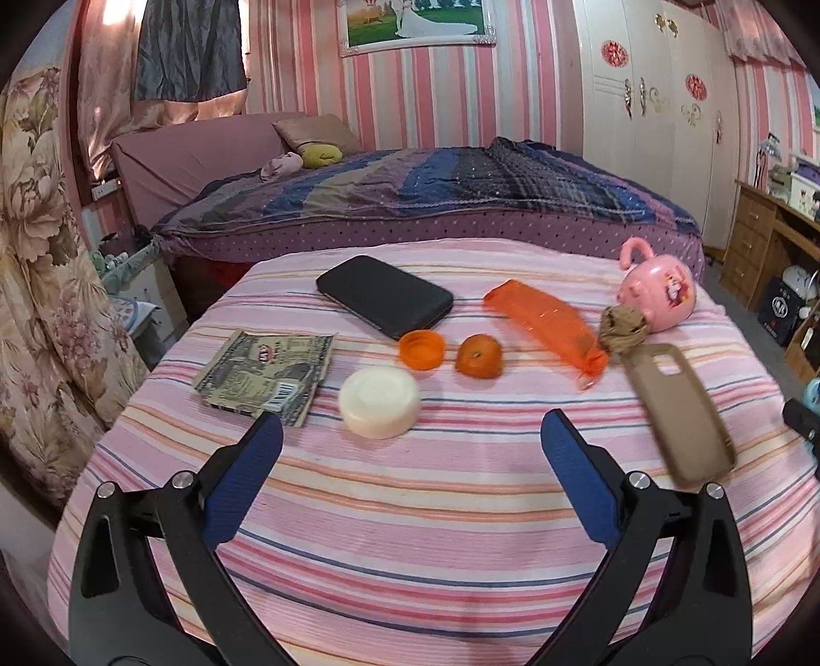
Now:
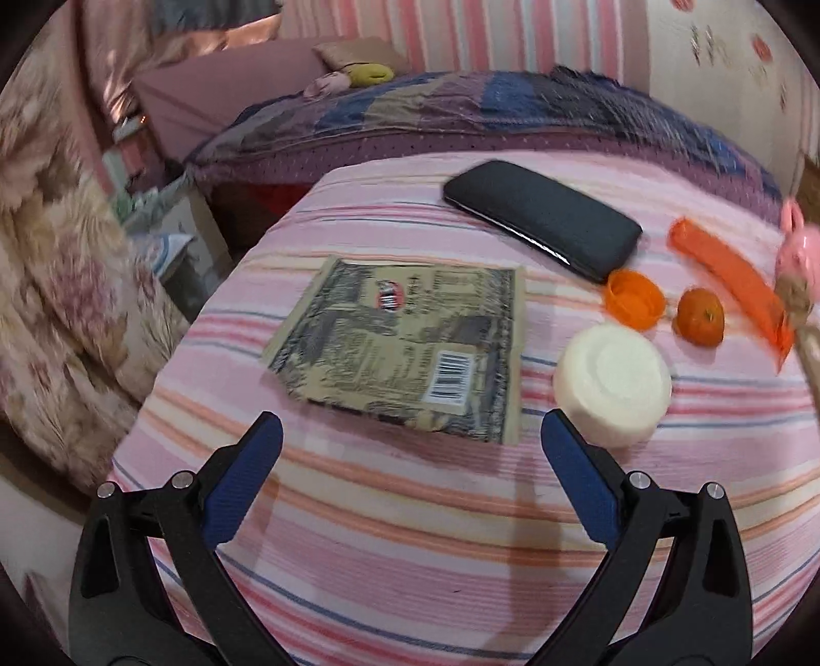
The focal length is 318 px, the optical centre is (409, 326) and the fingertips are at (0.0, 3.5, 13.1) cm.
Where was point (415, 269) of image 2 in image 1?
[279, 337]
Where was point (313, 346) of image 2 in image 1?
[219, 379]
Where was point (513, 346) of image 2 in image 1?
[318, 380]
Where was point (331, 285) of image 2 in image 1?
[235, 347]
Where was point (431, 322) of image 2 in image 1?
[282, 368]
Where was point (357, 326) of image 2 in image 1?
[243, 369]
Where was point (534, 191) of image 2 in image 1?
[375, 279]
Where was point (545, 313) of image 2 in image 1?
[350, 362]
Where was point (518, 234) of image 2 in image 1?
[353, 311]
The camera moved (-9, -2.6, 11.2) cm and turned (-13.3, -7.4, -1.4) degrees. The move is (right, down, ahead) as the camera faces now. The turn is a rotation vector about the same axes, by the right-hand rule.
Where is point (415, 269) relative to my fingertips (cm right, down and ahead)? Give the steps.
In image 1: (279, 337)
Lens distortion: too large to triangulate
Depth by eye ≈ 17.9 cm
Right of the camera = (x − centre x) × depth / focal length = (415 − 409) × 17.9 / 318 = 0.3 cm
Down from the camera = (y − centre y) × depth / focal length = (269 − 326) × 17.9 / 318 = -3.2 cm
Offset = (right, down, depth) − fingertips = (0.3, -3.2, 17.9) − (0.0, 3.5, 13.1) = (0.3, -6.7, 4.8) cm
If I closed now, would that point be between the fingertips? no
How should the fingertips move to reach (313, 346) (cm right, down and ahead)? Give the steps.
In image 1: (219, 379)
Lens distortion: too large to triangulate
Depth by eye ≈ 15.6 cm
Right of the camera ≈ -4.9 cm
Down from the camera ≈ 1.0 cm
Offset = (right, down, depth) − fingertips = (-4.9, 1.0, 15.6) − (0.0, 3.5, 13.1) = (-4.9, -2.5, 2.5) cm
If I closed now, would that point be between the fingertips? no
